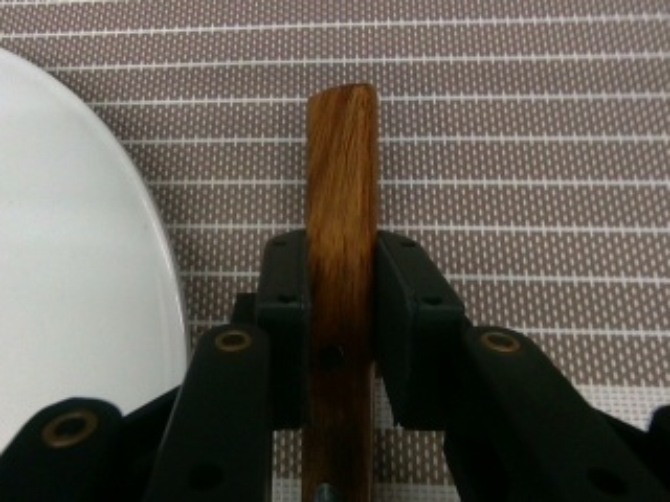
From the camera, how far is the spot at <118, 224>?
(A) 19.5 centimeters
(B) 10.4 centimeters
B

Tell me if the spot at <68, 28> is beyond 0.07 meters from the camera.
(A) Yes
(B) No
A

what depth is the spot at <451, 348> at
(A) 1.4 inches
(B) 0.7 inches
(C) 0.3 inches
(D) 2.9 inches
D

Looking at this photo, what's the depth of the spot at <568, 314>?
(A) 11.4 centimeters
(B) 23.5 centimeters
A

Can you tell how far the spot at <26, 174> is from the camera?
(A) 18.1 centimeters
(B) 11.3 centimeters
B

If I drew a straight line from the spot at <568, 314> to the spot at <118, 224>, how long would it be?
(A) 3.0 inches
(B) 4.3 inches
B

